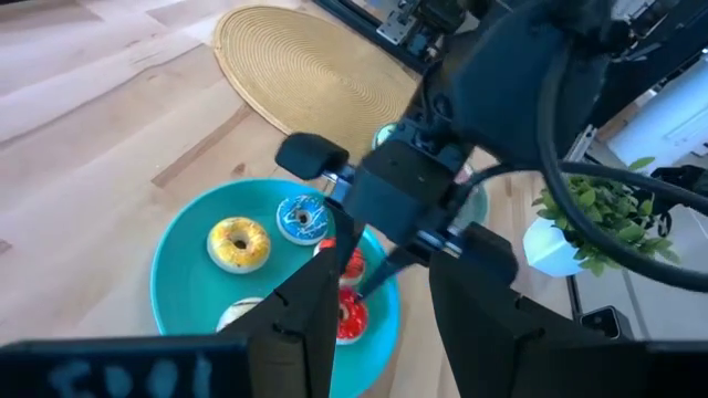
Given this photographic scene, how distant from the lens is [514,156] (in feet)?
0.555

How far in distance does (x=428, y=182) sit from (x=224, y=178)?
0.706ft

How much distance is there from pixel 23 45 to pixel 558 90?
17.37 inches

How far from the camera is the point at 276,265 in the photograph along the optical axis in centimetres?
30.0

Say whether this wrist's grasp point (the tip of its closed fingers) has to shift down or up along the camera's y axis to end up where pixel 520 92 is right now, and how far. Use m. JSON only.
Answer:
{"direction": "up", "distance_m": 0.068}

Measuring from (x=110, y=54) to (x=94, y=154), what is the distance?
0.144m

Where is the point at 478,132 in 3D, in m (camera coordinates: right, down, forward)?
(0.058, -0.033, 0.170)

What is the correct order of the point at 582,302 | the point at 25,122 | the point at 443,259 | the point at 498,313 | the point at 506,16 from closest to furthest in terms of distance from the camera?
the point at 498,313, the point at 443,259, the point at 506,16, the point at 25,122, the point at 582,302

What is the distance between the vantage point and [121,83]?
35.2cm

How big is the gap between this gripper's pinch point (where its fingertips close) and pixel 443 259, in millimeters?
18

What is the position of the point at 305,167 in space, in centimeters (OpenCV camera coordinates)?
(-3.5, -2.4, 24.6)

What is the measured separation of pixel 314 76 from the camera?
1.712 ft

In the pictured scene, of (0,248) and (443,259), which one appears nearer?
(443,259)

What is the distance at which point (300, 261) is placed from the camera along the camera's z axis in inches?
12.36

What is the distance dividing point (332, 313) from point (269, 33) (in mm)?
547

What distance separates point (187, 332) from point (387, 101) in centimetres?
45.4

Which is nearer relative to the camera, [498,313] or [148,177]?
[498,313]

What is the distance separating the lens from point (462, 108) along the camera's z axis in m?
0.169

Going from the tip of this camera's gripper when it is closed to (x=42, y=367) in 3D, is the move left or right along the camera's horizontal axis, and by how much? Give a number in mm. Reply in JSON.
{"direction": "left", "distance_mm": 41}

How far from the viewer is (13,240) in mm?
230

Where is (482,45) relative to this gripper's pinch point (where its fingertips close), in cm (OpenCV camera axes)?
(4.5, -8.8, 4.7)

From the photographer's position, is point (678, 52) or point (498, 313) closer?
point (498, 313)

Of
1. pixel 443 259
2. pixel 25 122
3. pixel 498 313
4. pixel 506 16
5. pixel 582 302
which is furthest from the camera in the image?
pixel 582 302

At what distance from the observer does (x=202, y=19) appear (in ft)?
1.594

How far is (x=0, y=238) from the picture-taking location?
227 mm

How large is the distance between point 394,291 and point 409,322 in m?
0.040

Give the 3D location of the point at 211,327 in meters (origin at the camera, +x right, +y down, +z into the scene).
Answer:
(-0.099, 0.086, 0.245)
